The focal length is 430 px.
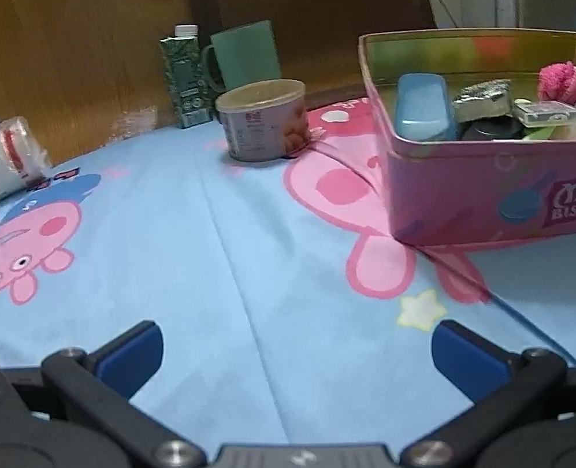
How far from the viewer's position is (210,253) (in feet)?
0.95

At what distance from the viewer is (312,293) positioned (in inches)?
9.58

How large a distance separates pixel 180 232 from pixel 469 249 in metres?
0.20

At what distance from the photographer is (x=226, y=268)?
0.892ft

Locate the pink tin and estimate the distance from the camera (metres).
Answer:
(551,197), 0.227 metres

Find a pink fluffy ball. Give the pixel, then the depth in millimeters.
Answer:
(564, 80), 334 millimeters

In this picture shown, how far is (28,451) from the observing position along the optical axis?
53 mm

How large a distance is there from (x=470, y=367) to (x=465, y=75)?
0.46 metres

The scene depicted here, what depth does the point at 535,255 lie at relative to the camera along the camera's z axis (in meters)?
0.23

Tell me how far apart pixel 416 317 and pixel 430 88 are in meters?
0.24

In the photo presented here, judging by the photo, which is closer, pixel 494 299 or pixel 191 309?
pixel 494 299

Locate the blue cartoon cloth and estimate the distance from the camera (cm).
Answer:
(234, 265), 27.3 cm

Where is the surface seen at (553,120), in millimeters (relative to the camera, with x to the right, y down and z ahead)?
(211, -90, 286)

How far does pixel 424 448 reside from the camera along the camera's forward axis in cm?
6.1

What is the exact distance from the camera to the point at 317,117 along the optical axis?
0.45 metres

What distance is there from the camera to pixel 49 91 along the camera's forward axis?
0.51 m

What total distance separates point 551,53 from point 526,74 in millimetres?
46

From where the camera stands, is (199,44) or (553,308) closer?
(553,308)

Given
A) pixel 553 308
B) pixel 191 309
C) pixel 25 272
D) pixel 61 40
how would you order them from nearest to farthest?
pixel 553 308 < pixel 191 309 < pixel 25 272 < pixel 61 40

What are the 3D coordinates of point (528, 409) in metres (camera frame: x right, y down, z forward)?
(0.047, 0.035, 0.069)
